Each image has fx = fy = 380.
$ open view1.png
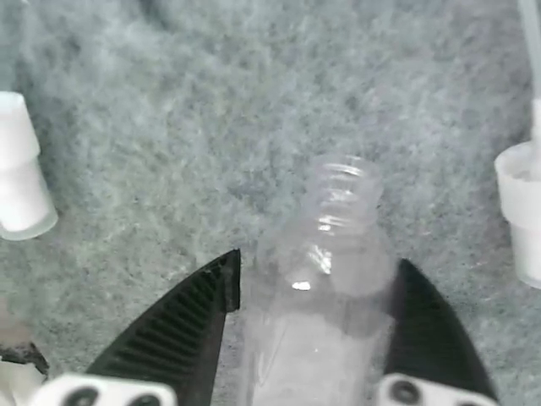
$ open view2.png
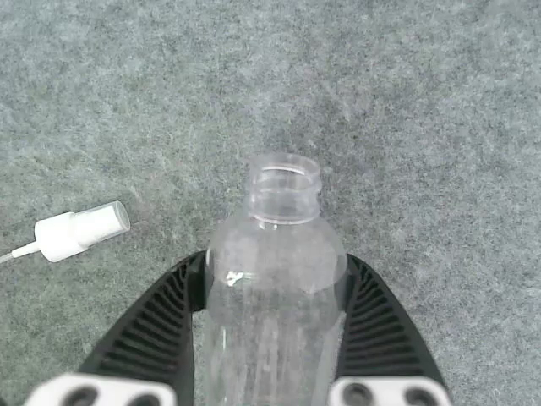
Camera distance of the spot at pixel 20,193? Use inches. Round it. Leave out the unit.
9
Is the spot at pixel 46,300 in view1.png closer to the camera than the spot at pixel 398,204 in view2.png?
Yes
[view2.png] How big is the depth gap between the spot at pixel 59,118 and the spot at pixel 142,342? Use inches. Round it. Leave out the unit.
5
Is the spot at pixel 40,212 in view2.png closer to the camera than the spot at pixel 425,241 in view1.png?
No
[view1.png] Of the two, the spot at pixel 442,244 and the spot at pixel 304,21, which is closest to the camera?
spot at pixel 304,21
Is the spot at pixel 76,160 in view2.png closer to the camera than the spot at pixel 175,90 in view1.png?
No
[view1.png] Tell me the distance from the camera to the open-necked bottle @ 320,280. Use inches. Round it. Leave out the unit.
5
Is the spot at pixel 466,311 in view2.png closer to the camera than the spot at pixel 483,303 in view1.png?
No
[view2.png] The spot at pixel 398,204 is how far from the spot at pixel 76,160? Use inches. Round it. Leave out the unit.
7
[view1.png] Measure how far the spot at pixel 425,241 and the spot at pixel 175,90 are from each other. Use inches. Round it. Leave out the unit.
4
